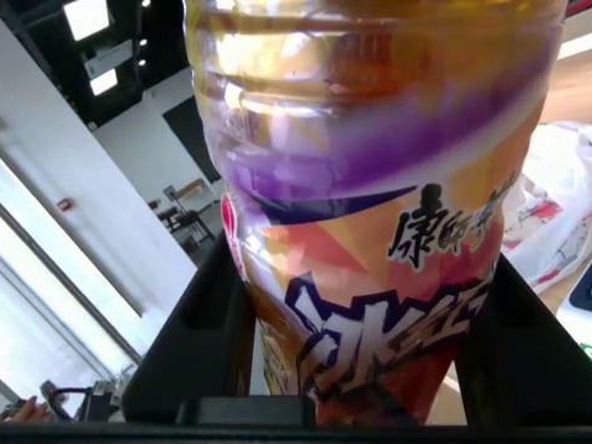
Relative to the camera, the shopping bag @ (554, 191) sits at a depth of 54.6 cm.
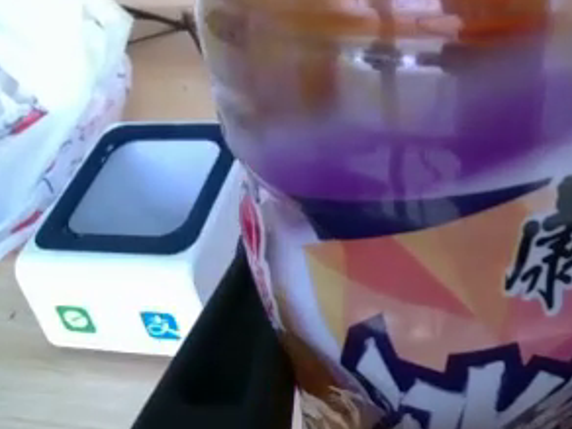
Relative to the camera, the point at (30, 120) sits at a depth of 57.9 cm.
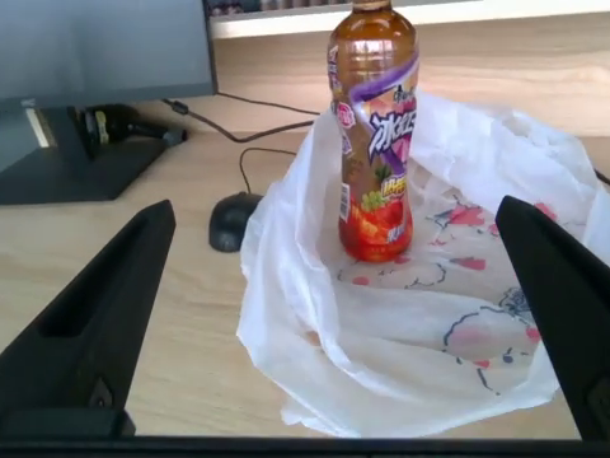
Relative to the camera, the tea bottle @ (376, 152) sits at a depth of 30.9 cm.
